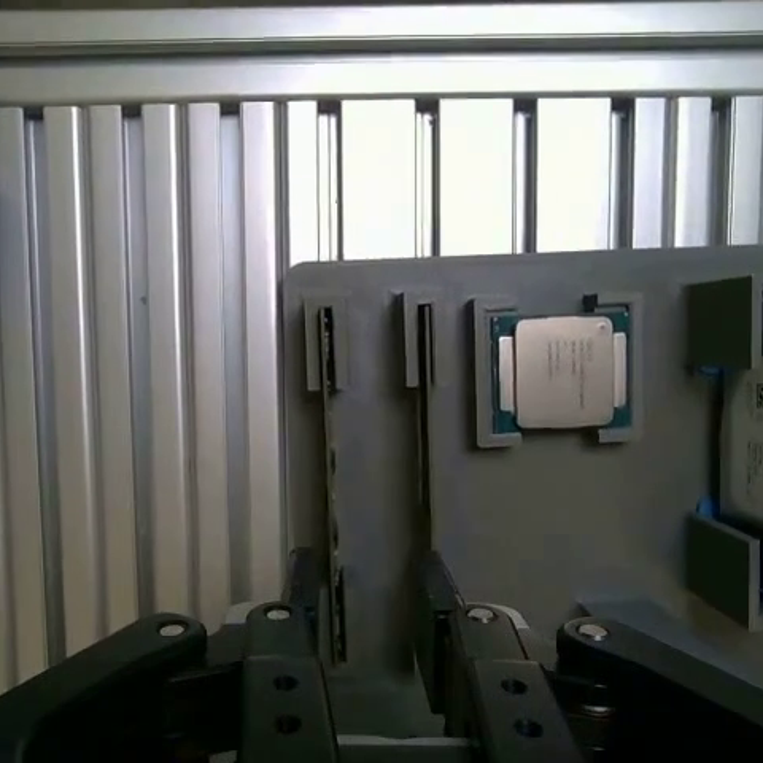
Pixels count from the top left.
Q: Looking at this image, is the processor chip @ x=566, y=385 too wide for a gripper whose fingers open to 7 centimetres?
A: nope
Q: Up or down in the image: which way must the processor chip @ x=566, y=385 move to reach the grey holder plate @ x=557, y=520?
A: down
